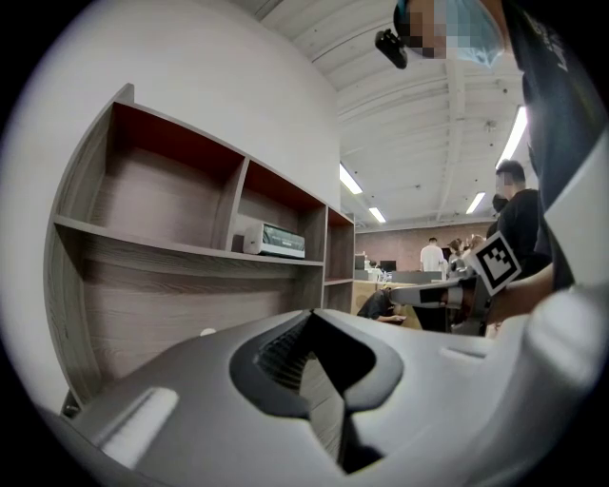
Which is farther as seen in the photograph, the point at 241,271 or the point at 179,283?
the point at 241,271

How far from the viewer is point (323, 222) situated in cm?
49.2

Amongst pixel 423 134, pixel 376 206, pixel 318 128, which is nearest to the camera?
pixel 318 128

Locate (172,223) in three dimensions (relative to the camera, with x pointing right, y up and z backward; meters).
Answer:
(-0.303, 0.041, -0.255)

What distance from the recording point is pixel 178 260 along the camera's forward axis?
25.4 cm

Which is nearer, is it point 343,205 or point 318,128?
point 318,128

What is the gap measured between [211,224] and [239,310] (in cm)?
25.0

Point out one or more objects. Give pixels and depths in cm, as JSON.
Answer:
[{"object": "tissue pack", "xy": [274, 240], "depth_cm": 35.1}]

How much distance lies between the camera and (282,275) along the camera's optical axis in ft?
1.590

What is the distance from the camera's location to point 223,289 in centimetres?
33.3

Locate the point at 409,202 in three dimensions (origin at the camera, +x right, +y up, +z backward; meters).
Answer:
(2.757, 1.038, -3.275)

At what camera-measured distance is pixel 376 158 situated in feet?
6.932

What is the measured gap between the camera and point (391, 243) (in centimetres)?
467.6

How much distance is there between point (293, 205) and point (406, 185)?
331.5 centimetres

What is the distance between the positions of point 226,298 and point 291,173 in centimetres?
51.3

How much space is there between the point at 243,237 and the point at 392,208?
4.443 m

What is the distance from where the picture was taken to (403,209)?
3722mm

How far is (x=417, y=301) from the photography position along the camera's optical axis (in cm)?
15.7
